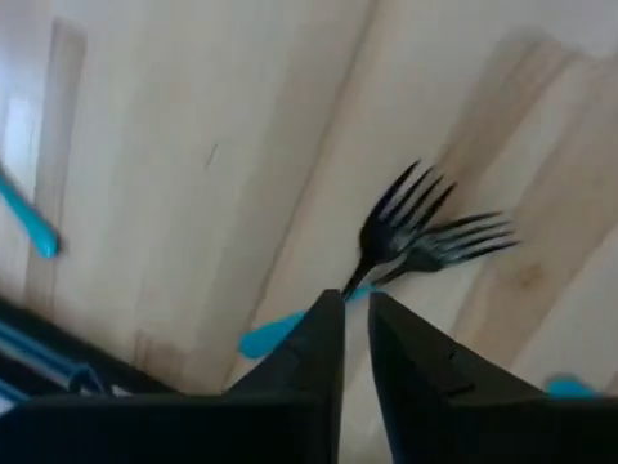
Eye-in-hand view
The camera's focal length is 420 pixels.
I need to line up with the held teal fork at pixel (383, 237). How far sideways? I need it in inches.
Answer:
right by 0.9
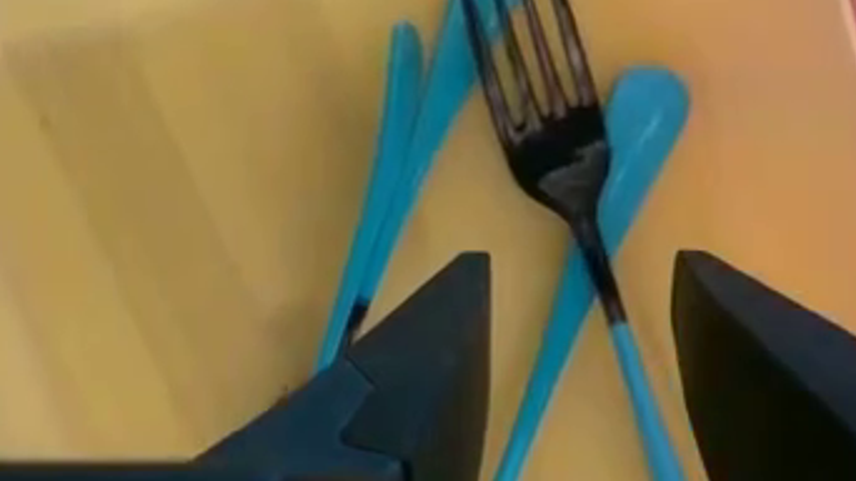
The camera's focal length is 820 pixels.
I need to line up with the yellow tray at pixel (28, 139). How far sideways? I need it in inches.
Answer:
left by 4.9
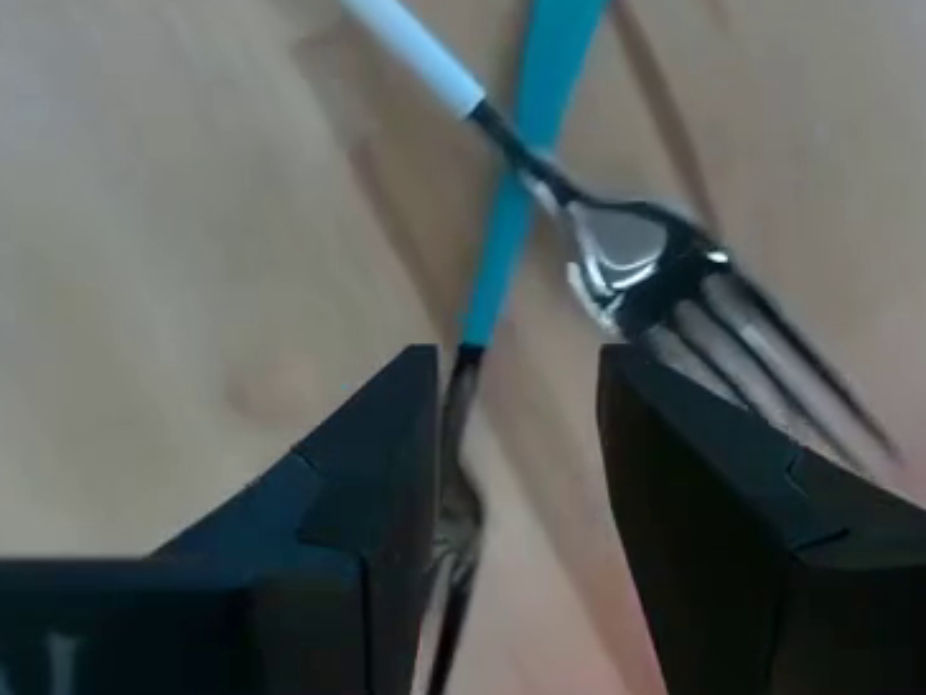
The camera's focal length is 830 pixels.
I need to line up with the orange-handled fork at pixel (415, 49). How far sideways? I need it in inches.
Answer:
left by 0.7
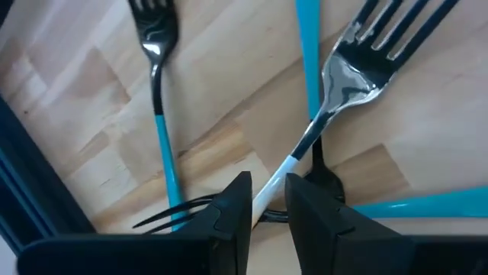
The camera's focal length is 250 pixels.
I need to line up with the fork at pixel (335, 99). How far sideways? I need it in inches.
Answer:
right by 1.1
